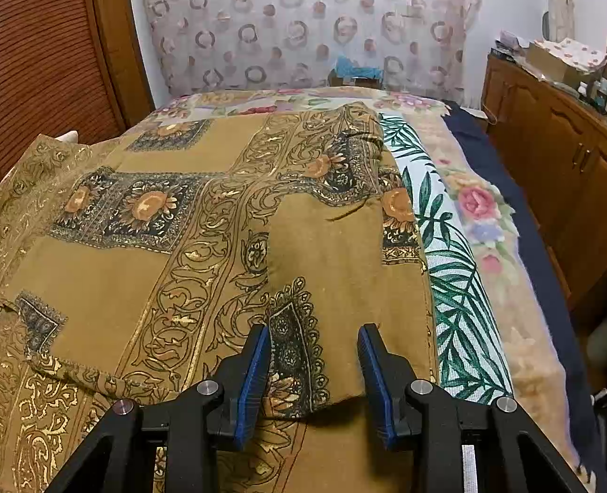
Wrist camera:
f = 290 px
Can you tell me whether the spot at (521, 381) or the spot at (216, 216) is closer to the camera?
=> spot at (216, 216)
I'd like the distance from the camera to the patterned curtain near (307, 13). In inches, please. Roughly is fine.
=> 56
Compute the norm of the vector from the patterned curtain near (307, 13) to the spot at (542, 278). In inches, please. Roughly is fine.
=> 74
